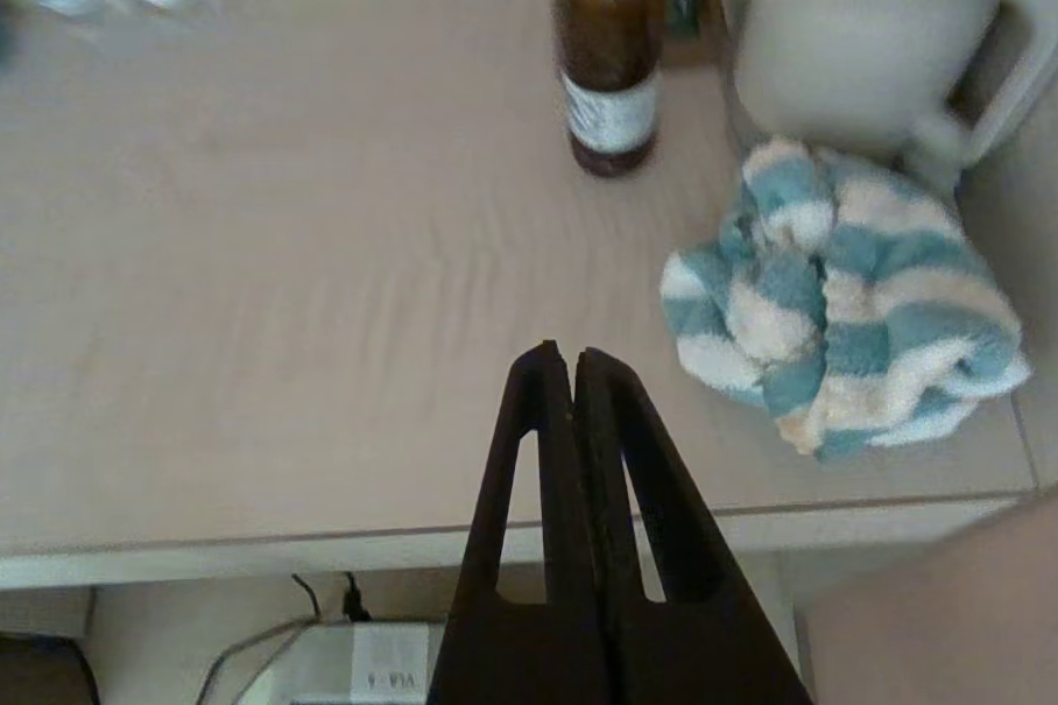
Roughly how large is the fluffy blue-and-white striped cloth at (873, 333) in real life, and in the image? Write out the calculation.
Physical size: about 18.1 cm
Endpoints: (726, 218), (970, 410)
Size in pixels = sqrt((970 - 726)^2 + (410 - 218)^2) = 310 px
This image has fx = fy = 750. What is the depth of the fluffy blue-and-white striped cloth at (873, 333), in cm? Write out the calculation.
Distance = focal length * physical size / size in pixels = 750 * 18.1 / 310 = 43.8 cm
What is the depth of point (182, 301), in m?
0.59
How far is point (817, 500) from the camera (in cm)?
46.6
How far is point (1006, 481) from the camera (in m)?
0.45
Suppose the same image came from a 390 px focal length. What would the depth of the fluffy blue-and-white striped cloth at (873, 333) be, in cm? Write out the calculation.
Distance = focal length * physical size / size in pixels = 390 * 18.1 / 310 = 22.8 cm
